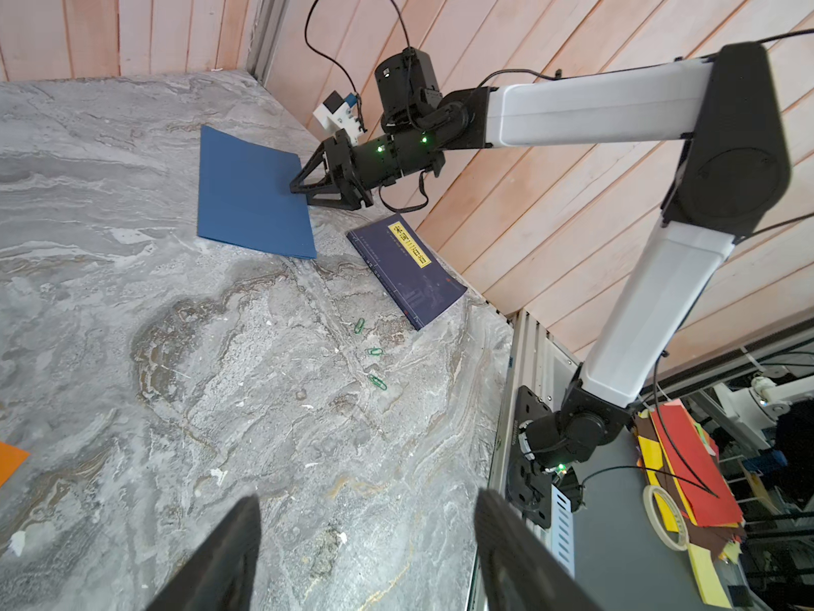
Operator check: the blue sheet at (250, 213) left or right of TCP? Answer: Left.
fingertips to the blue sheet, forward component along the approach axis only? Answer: 40.3 centimetres.
